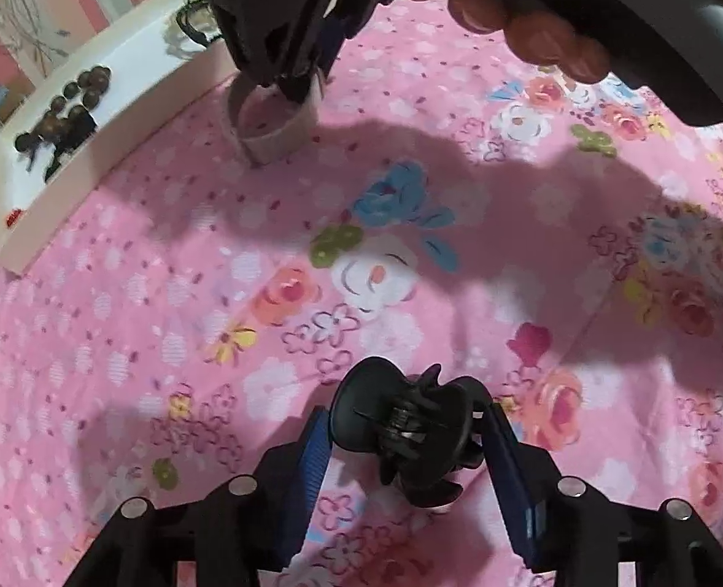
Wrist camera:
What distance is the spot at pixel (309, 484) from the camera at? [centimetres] Around 9.4cm
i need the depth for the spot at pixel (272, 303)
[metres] Around 0.165m
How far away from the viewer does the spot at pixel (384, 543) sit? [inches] Around 4.8in
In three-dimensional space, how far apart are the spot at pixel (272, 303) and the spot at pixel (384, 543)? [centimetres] Around 11.1cm
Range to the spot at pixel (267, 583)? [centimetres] Around 11.9cm
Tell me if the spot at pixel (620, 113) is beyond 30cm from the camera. No
